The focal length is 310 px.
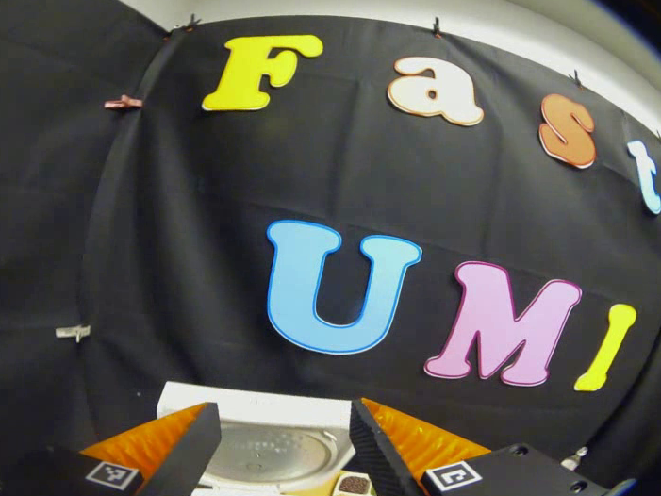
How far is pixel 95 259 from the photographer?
622mm

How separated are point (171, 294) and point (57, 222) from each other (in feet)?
1.23

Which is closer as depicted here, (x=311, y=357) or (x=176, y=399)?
(x=176, y=399)

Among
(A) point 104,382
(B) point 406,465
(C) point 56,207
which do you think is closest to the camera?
(B) point 406,465

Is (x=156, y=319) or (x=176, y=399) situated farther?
(x=156, y=319)

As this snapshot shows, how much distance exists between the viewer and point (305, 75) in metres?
0.66

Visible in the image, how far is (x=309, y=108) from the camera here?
654 millimetres

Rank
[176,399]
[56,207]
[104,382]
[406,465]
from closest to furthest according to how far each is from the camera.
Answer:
[406,465] → [176,399] → [56,207] → [104,382]

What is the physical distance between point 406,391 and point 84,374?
0.88 meters

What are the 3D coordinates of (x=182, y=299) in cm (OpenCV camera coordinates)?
(-35.0, 13.8, 64.5)

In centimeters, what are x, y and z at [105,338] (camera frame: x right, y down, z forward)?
(-60.5, 27.6, 61.6)

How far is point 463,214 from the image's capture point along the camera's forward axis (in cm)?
60.4

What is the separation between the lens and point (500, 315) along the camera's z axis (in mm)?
578

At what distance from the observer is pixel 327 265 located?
2.102ft

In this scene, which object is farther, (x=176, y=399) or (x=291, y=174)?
(x=291, y=174)

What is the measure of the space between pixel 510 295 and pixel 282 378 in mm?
563

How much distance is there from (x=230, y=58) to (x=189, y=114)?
0.24 m

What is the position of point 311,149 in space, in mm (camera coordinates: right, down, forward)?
(-36, -254, 650)

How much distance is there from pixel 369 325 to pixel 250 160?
0.50m

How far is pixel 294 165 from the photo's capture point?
654mm

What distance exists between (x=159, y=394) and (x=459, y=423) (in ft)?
2.58

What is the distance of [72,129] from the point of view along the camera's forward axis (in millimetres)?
501

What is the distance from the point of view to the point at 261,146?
662mm
